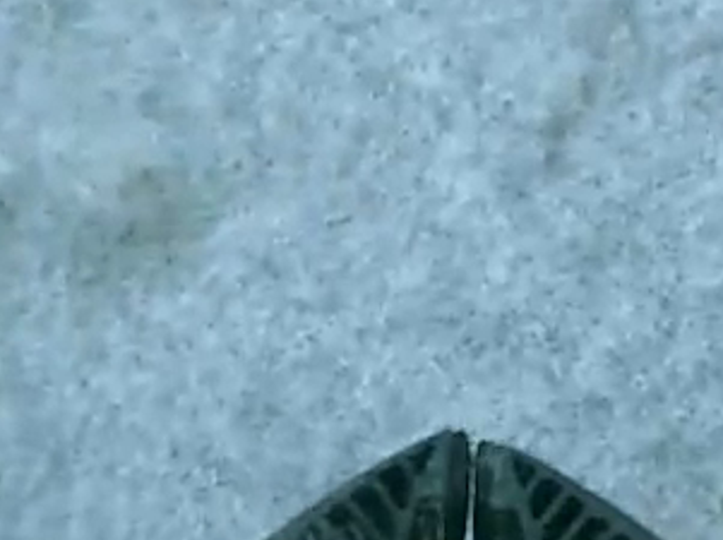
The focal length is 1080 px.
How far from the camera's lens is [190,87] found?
155 mm

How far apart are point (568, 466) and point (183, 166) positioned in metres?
0.066

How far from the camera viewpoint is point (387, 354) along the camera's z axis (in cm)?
14.3

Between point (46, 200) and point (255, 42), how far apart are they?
0.116 ft

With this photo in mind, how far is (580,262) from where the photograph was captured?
0.454ft

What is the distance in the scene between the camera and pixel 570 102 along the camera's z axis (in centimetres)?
14.2

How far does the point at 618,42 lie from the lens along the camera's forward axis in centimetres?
14.2

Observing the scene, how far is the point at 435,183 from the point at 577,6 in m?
0.031

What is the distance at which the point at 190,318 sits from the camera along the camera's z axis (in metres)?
0.150

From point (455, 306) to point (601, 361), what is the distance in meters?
0.020

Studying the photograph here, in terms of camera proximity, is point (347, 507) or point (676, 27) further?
point (676, 27)

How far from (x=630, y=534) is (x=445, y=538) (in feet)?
0.062

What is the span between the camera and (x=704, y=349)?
133mm

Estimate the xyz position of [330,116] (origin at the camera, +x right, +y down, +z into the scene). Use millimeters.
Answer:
(-4, -21, 150)

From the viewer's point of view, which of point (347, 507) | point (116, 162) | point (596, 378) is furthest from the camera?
point (116, 162)

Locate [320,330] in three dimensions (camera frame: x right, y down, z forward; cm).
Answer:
(-0.5, 0.8, 14.5)

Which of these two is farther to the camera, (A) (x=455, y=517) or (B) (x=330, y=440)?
(B) (x=330, y=440)

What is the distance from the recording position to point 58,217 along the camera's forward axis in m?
0.156

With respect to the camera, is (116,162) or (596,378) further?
(116,162)

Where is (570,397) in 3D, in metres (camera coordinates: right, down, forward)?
(0.026, 0.016, 0.136)

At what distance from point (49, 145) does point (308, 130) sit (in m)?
0.036

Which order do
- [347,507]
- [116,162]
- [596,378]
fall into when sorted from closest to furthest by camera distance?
[347,507], [596,378], [116,162]

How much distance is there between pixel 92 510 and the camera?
0.489ft
